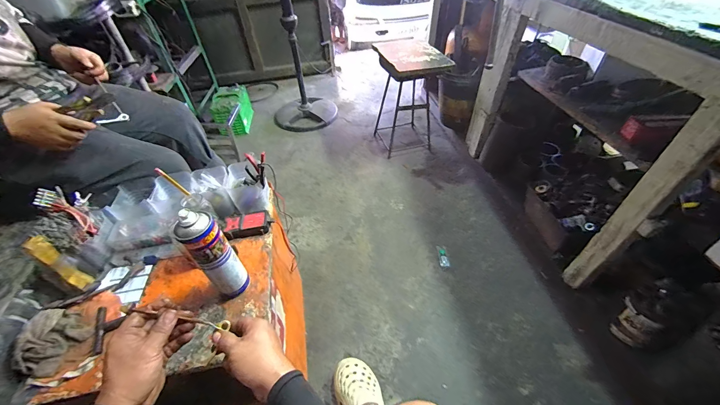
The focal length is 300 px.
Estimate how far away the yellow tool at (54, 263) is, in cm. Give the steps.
Edges: (27, 239), (87, 288)
True size parallel to the image plane ≈ 15.5 cm
Size in pixels = √((87 − 27)² + (288 − 239)²) = 77 px
Depth = focal length × true size ÷ size in pixels = 300 × 15.5 ÷ 77 = 60.4 cm
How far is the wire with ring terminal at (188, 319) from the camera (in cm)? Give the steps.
Edges: (125, 311), (231, 326)
True size parallel to the image plane ≈ 16.4 cm
Size in pixels = √((231 − 125)² + (326 − 311)²) = 107 px
Depth = focal length × true size ÷ size in pixels = 300 × 16.4 ÷ 107 = 46.0 cm
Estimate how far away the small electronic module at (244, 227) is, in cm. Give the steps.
Edges: (223, 229), (270, 222)
True size parallel to the image plane ≈ 11.9 cm
Size in pixels = √((270 − 223)² + (229 − 222)²) = 48 px
Depth = focal length × true size ÷ size in pixels = 300 × 11.9 ÷ 48 = 74.4 cm
